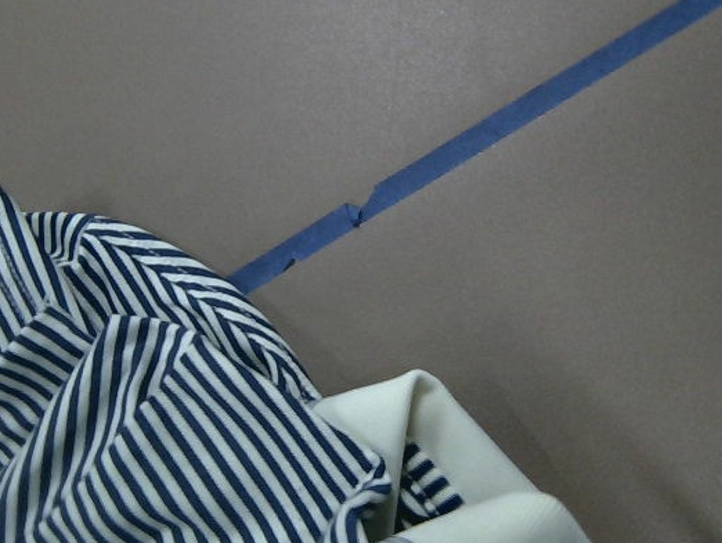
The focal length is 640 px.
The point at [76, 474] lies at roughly 20 cm from the camera.
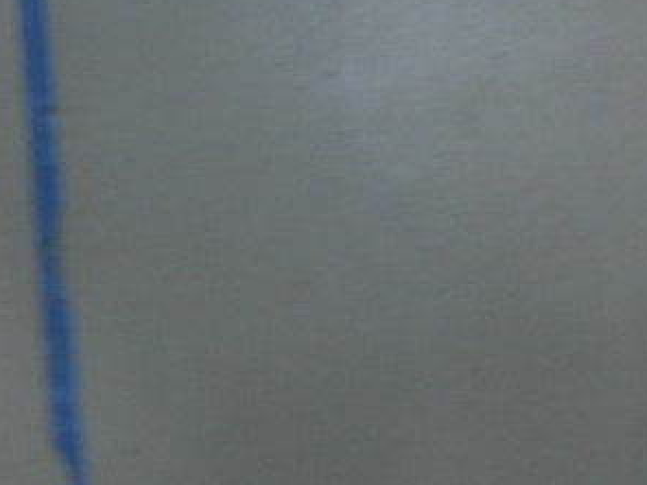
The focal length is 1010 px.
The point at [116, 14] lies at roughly 36 cm from the camera.
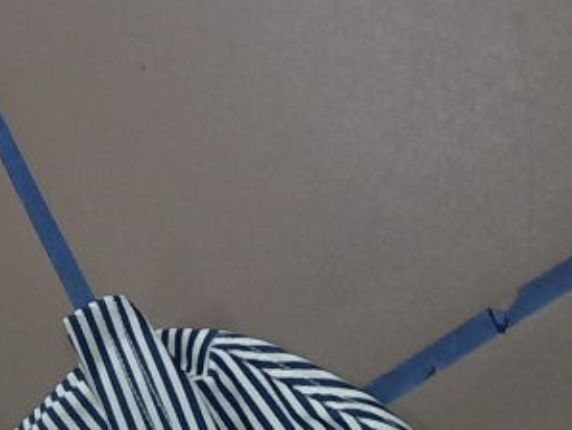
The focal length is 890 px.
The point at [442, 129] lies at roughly 35 cm from the camera.
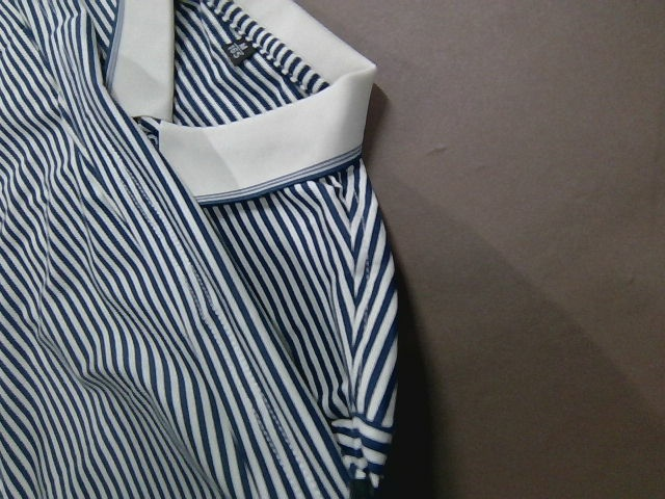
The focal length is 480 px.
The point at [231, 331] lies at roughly 21 cm from the camera.
